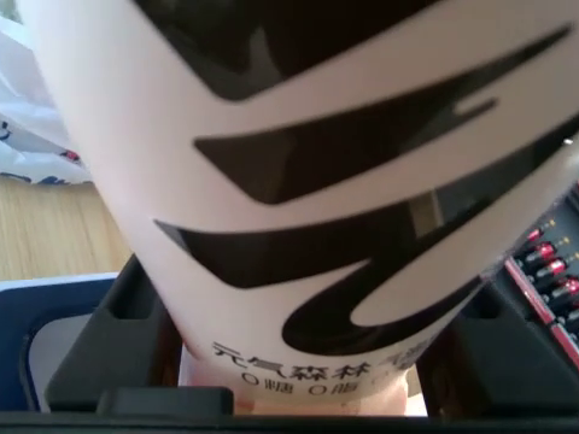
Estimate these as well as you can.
Between the spot at (x=64, y=175) and the spot at (x=133, y=299), which is nearer the lens?
A. the spot at (x=64, y=175)
B. the spot at (x=133, y=299)
B. the spot at (x=133, y=299)
Could you estimate how far the spot at (x=64, y=157) is from the camera?
A. 10.8 cm
B. 90.2 cm
C. 44.4 cm
D. 21.9 cm
D. 21.9 cm
please estimate depth for the spot at (x=7, y=314)
A. 5.2 cm
B. 10.8 cm
B. 10.8 cm
Need depth of the spot at (x=59, y=186) from the camera.
A. 22.6 cm
B. 16.0 cm
A. 22.6 cm
Need depth of the spot at (x=30, y=95) from the camera.
A. 40.8 cm
B. 19.2 cm
C. 9.0 cm
D. 4.2 cm
B. 19.2 cm
What distance is the spot at (x=23, y=54) from the camera at?
A. 17.9 cm
B. 26.0 cm
A. 17.9 cm
